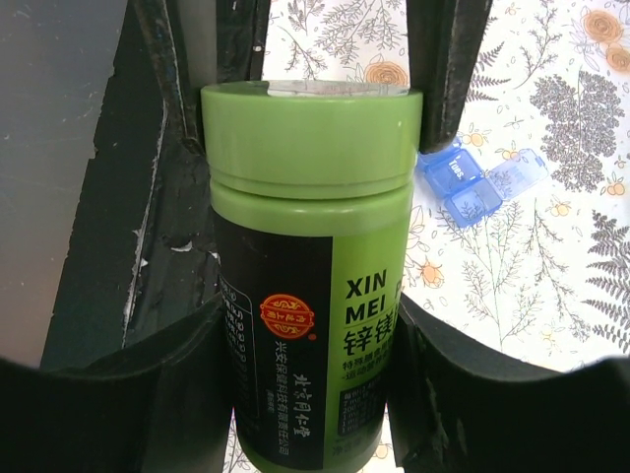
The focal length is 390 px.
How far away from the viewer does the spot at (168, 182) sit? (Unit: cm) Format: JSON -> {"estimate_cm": 31.6}
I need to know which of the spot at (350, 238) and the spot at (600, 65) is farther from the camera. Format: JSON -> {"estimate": "spot at (600, 65)"}
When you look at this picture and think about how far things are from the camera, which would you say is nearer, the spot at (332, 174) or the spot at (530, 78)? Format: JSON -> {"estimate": "spot at (332, 174)"}
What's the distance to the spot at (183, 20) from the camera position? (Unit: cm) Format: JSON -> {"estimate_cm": 7.3}
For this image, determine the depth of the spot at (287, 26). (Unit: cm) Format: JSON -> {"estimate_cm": 36.3}
